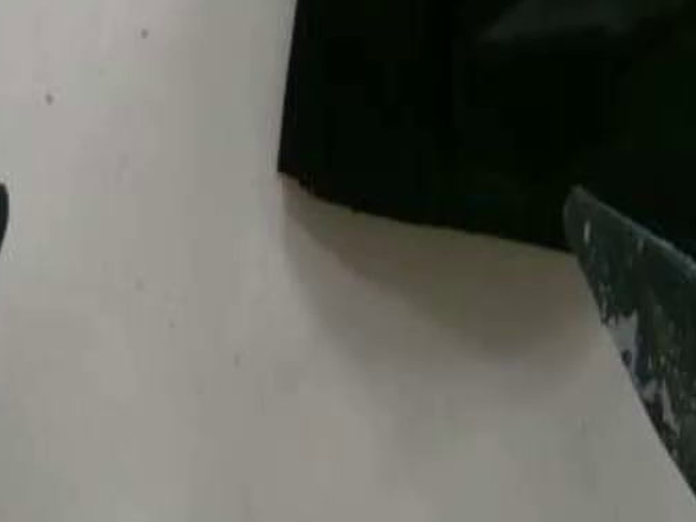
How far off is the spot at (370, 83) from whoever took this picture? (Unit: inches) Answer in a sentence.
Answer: The spot at (370, 83) lies at roughly 17 inches from the camera.
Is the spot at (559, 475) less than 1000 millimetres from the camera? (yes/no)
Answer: Yes.
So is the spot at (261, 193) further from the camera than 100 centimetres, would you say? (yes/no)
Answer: No.
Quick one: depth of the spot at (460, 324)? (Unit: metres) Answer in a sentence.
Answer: From where the picture was taken, the spot at (460, 324) is about 0.54 metres away.
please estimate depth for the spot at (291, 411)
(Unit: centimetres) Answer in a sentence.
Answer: The spot at (291, 411) appears at a camera distance of 52 centimetres.
